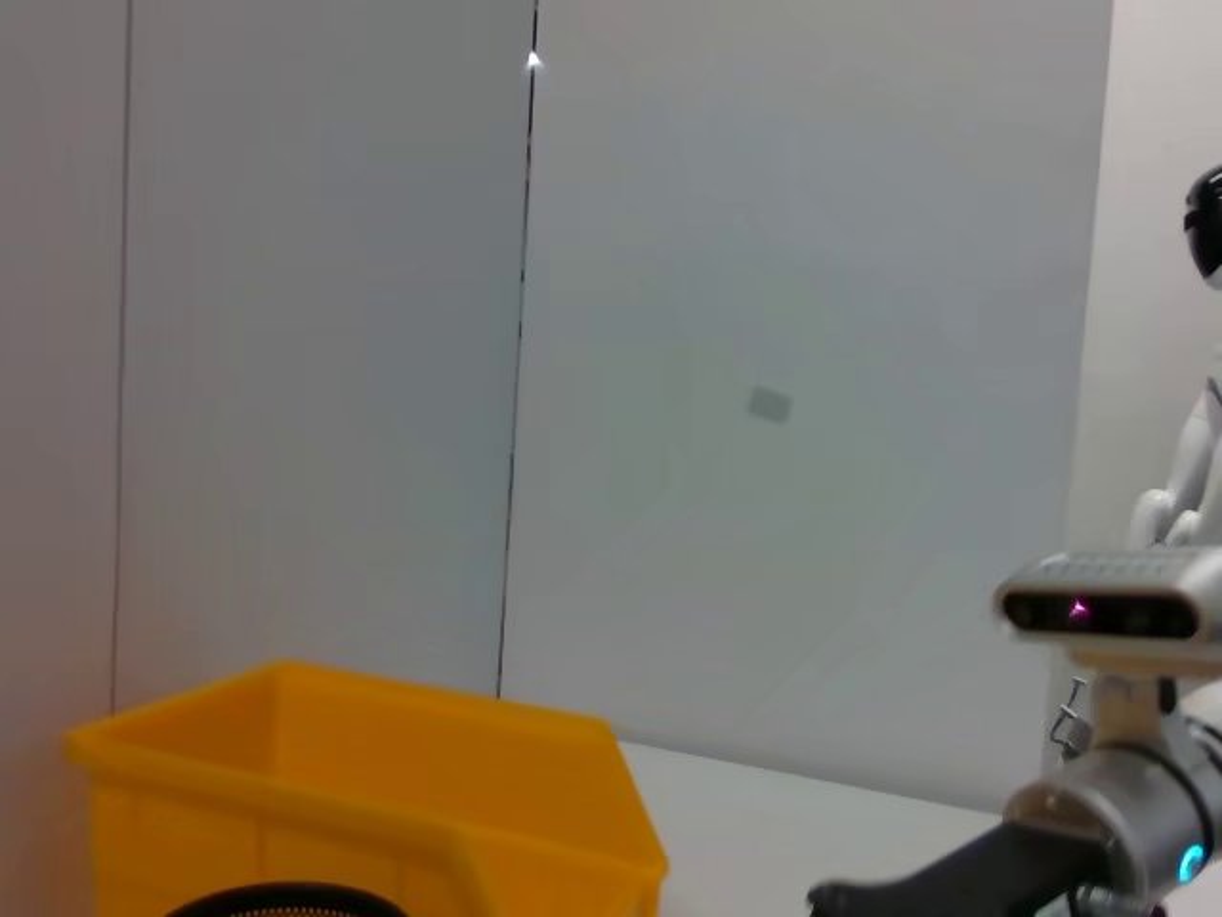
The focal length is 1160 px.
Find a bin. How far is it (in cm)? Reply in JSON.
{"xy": [218, 810], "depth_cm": 45.3}
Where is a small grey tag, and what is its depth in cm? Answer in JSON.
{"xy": [770, 405], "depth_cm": 84.0}
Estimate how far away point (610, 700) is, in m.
0.892
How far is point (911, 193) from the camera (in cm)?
80.0
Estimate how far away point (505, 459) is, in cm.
90.0
